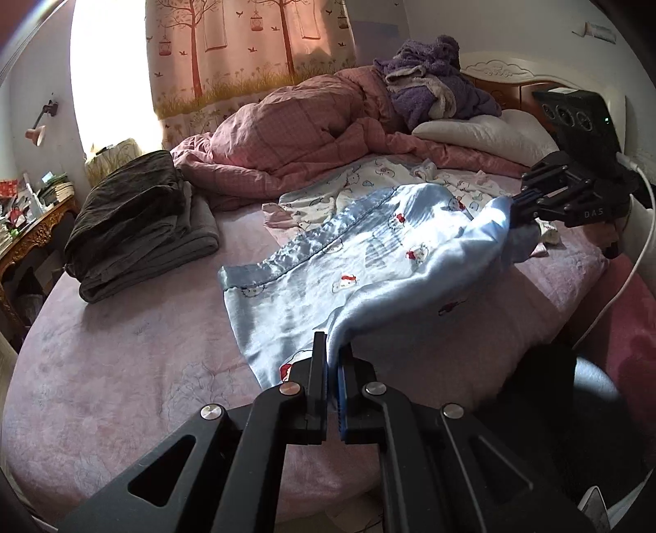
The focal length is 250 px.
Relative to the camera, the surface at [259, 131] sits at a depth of 472 mm.
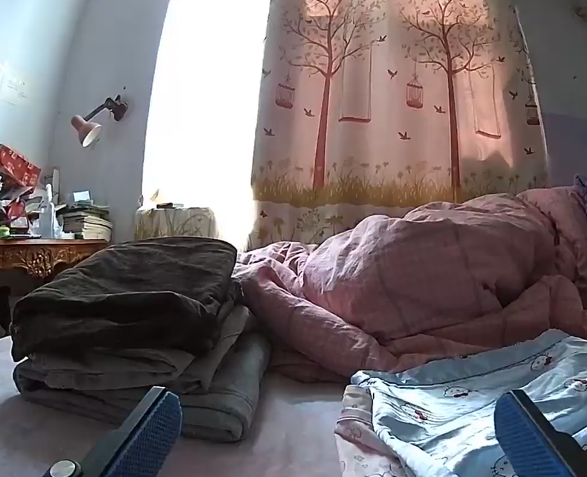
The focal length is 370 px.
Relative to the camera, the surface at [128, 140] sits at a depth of 1590 mm.
